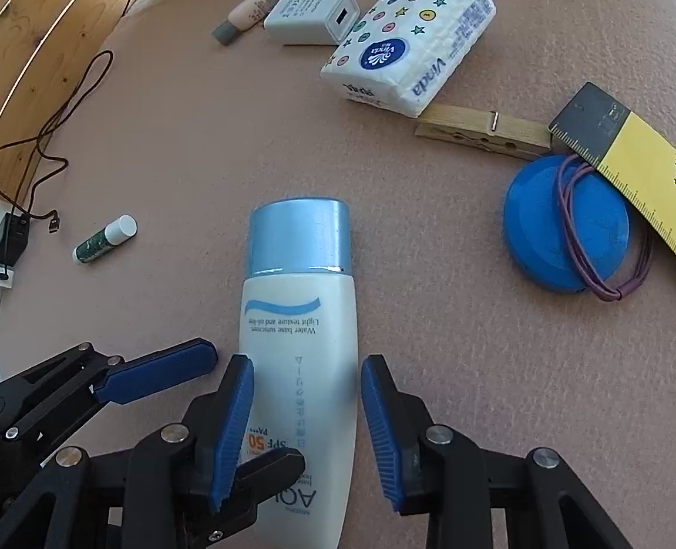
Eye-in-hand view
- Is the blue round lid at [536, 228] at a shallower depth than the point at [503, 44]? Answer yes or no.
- Yes.
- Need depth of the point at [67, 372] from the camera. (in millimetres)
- 130 millimetres from the camera.
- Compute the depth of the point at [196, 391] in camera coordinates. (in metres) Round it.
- Close to 0.17 metres.
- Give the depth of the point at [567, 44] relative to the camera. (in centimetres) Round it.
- Roughly 13 centimetres.
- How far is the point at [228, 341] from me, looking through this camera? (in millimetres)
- Roughly 166 millimetres from the viewpoint.
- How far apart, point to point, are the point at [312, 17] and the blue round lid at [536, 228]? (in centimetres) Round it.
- Around 16 centimetres.
